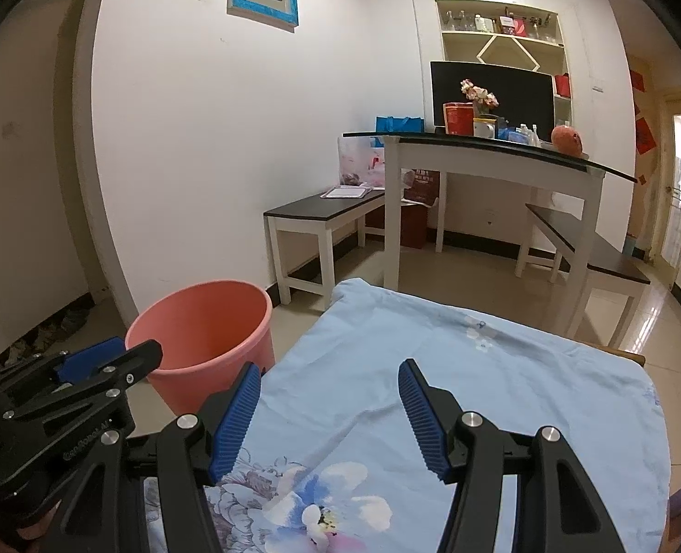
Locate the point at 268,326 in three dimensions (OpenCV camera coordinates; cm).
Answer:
(-9.1, 6.3, 34.7)

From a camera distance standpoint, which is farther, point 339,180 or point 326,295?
point 339,180

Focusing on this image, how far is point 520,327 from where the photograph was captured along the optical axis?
13.03 inches

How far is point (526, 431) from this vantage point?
0.205 meters

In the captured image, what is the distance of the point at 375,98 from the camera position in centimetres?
171.9

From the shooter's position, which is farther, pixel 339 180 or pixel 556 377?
pixel 339 180

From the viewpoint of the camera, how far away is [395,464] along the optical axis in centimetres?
20.2

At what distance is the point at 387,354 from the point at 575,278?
71.6 centimetres

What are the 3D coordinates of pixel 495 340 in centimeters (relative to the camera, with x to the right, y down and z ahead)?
(20.5, 8.1, 32.7)

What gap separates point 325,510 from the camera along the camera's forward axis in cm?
16.5

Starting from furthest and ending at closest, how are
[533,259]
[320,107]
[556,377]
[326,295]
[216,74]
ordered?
[533,259]
[320,107]
[326,295]
[216,74]
[556,377]

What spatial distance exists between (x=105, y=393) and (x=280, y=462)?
17.1cm

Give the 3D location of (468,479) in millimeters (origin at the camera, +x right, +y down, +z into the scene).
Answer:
(31, 48, 49)

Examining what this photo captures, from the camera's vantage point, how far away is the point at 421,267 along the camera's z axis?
165.7 centimetres

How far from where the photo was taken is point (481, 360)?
1.001ft

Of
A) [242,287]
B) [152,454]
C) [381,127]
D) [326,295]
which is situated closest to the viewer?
[152,454]

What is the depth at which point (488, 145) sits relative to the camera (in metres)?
0.614

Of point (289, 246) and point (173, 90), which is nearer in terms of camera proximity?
point (173, 90)

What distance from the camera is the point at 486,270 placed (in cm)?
159.2

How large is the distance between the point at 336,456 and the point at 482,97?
1.554 meters

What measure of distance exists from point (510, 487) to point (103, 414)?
28.2 cm

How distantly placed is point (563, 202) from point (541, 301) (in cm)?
72.3

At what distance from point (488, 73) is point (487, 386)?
165.5 centimetres
